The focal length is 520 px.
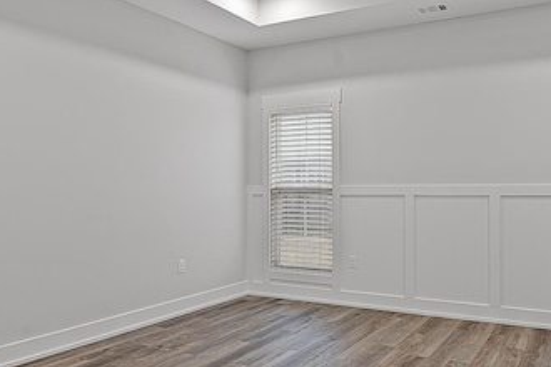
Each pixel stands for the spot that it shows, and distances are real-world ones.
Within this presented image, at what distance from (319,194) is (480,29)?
2260 millimetres

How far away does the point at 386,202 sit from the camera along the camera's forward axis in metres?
5.06

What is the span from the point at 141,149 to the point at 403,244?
101 inches

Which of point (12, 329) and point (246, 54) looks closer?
point (12, 329)

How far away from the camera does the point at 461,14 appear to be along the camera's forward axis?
4576mm

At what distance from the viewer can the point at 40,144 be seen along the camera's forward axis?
3973 millimetres

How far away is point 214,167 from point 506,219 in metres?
2.94

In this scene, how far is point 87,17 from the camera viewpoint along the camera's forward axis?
432 centimetres

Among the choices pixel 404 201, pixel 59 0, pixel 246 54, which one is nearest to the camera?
pixel 59 0

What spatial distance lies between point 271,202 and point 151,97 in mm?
1752

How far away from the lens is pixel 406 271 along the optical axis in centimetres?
491

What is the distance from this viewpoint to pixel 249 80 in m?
6.03

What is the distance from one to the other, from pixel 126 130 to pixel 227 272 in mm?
1923

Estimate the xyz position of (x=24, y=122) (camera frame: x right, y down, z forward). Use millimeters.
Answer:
(-1711, -419, 3872)

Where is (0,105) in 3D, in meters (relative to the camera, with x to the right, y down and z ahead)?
(-1.80, -0.51, 3.74)

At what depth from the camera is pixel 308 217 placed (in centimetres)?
559

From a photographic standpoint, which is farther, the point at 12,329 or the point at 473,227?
the point at 473,227

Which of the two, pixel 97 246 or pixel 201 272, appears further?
pixel 201 272

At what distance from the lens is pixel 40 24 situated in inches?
158

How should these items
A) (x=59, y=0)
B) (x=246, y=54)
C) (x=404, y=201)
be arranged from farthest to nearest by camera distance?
(x=246, y=54) → (x=404, y=201) → (x=59, y=0)

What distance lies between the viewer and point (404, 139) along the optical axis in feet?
16.3

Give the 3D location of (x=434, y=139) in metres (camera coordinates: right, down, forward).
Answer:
(1.52, -0.42, 4.79)

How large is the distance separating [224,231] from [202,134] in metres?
1.05
